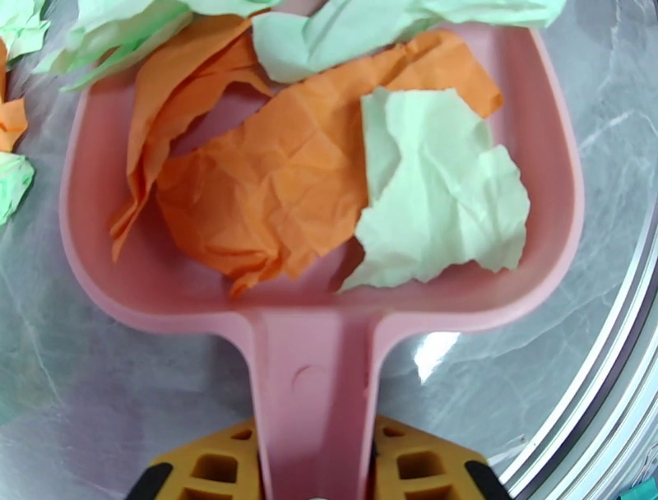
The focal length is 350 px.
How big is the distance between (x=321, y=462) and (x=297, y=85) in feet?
0.283

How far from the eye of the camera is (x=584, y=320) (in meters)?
0.099

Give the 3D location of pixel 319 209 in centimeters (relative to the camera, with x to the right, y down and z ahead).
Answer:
(-0.1, -1.2, 8.4)

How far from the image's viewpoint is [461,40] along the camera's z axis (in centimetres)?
7.9

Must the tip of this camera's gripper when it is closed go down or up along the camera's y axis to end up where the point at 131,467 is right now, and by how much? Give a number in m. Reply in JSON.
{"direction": "down", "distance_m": 0.043}

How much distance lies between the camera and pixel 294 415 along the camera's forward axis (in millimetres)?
61

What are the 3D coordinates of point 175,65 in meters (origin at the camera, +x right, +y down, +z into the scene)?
(-0.039, -0.052, 0.076)

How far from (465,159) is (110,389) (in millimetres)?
142

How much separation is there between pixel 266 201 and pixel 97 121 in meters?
0.057

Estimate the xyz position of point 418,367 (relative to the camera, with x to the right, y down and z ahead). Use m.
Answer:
(0.030, 0.034, 0.102)

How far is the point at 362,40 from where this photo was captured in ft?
0.240

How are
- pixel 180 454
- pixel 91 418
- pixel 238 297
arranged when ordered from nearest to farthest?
pixel 180 454
pixel 238 297
pixel 91 418

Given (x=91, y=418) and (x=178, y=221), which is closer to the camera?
(x=178, y=221)

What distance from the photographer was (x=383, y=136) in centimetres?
7.8

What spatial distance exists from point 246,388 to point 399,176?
7.9cm

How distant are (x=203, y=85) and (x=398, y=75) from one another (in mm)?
52

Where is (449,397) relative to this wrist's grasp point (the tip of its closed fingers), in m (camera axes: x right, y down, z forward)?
(0.040, -0.002, 0.012)

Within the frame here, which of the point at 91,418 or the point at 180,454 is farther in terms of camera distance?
the point at 91,418

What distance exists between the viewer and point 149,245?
87mm

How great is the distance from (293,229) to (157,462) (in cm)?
6.5

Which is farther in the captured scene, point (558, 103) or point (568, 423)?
point (568, 423)

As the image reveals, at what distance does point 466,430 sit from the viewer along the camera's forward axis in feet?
0.339

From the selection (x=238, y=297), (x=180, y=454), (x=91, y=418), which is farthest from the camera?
(x=91, y=418)

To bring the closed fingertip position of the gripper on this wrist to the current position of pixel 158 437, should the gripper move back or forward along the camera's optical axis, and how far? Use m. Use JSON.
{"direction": "forward", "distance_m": 0.018}

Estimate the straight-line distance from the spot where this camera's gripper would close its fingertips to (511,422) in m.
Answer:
0.071

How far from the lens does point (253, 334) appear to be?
0.057 m

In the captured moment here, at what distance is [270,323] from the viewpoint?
0.062 meters
